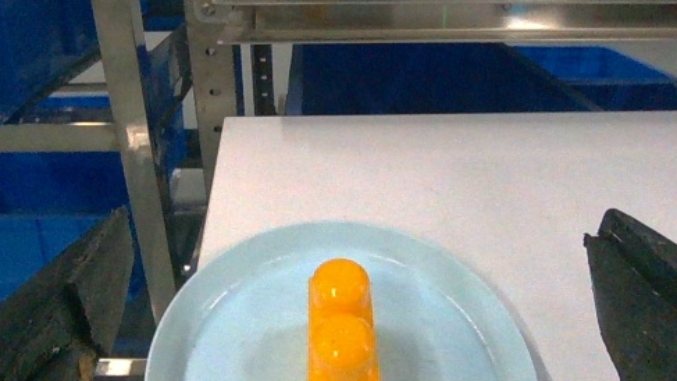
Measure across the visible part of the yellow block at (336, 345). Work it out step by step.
True size ~ 2.9 cm
Edge pixels: (307, 345), (375, 346)
Size in the image = sqrt((375 - 307)**2 + (346 - 345)**2) = 68 px
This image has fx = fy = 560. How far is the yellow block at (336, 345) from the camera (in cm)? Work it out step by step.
Distance = focal length * true size / size in the image = 560 * 2.9 / 68 = 23.9 cm
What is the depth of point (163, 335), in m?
0.28
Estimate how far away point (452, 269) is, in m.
0.32
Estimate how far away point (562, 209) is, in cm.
38.8
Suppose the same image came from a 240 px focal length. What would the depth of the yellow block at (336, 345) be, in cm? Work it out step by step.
Distance = focal length * true size / size in the image = 240 * 2.9 / 68 = 10.2 cm
